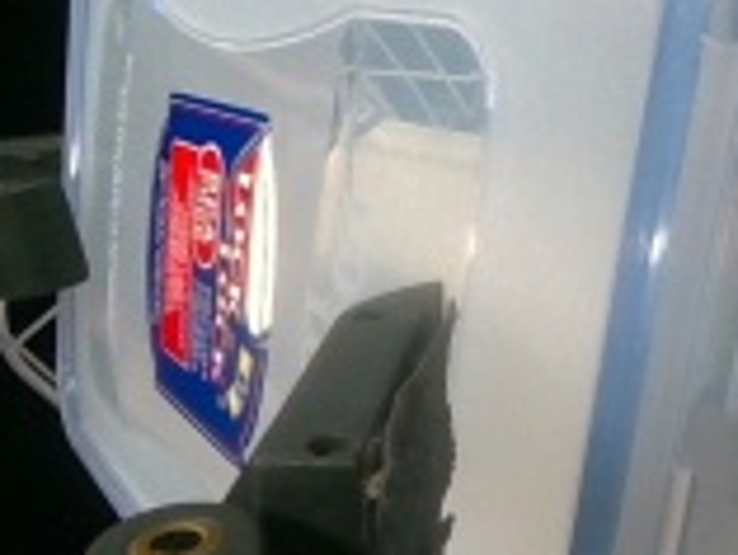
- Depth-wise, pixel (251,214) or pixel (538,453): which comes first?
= pixel (538,453)
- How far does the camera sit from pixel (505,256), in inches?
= 4.1
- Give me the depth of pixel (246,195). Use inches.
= 7.6
